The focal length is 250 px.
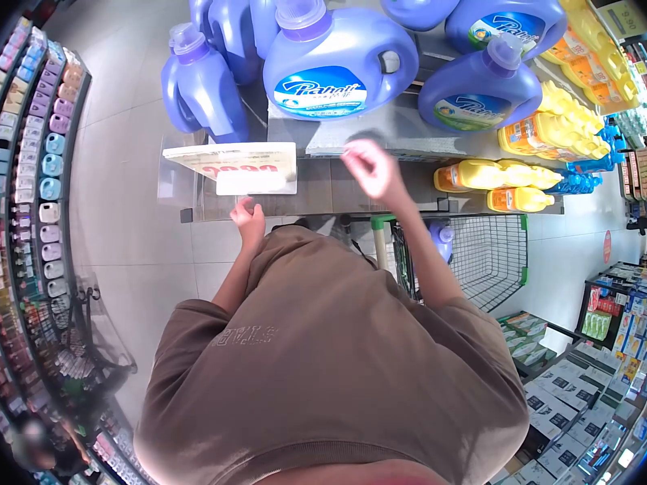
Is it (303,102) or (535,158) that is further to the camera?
(535,158)

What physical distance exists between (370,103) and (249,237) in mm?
356

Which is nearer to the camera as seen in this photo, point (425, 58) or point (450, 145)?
point (425, 58)

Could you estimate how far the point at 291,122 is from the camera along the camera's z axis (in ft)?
1.45

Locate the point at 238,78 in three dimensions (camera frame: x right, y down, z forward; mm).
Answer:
(-187, -353, 430)

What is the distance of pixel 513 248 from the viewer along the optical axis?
3.124 ft

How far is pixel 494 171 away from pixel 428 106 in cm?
24.1

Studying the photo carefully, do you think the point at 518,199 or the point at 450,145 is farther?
the point at 518,199

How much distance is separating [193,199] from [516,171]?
0.87 metres

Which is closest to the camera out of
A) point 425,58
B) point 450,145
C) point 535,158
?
point 425,58

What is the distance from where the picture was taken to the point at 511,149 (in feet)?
1.50

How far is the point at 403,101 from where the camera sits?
45.8cm

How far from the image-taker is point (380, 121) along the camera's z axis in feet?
1.50

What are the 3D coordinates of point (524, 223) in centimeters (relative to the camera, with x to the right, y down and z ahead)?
(90.0, -8.2, 85.1)

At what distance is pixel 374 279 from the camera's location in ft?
1.35

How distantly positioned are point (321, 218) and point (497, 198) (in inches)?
39.48

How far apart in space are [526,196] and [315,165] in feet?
2.05

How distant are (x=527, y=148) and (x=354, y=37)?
1.668ft

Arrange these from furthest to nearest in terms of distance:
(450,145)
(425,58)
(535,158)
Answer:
(535,158) > (450,145) > (425,58)

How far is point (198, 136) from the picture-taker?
1.969 feet

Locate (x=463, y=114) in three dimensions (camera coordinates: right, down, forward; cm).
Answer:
(26.2, -24.0, 36.8)

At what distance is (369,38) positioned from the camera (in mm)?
215

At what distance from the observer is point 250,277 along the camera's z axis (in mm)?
496
